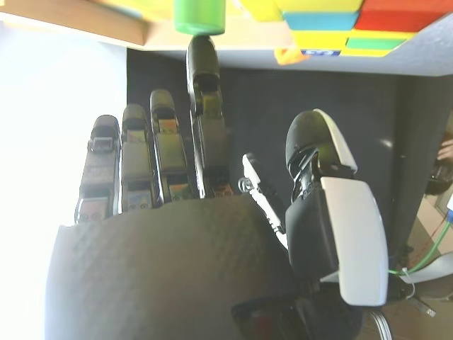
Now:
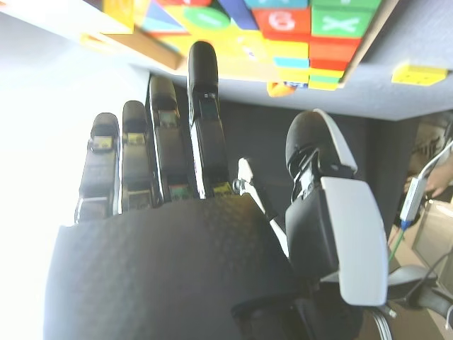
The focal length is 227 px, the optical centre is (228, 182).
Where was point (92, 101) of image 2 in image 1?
[58, 96]
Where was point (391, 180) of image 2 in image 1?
[423, 144]
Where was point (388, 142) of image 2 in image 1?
[422, 100]
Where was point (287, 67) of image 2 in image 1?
[305, 31]
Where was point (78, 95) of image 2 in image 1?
[39, 92]
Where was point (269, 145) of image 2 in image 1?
[282, 117]
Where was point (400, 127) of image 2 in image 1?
[437, 81]
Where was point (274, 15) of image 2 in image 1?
out of view
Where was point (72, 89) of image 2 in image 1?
[28, 85]
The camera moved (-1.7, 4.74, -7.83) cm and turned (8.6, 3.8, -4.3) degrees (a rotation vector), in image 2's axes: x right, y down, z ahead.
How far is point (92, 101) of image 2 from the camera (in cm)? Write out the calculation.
Same point in image 1: (58, 96)
Lens distortion: too large to triangulate
Estimated depth ≈ 39.2 cm
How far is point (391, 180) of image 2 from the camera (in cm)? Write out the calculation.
Same point in image 1: (423, 144)
Lens distortion: too large to triangulate
Estimated depth ≈ 93.3 cm
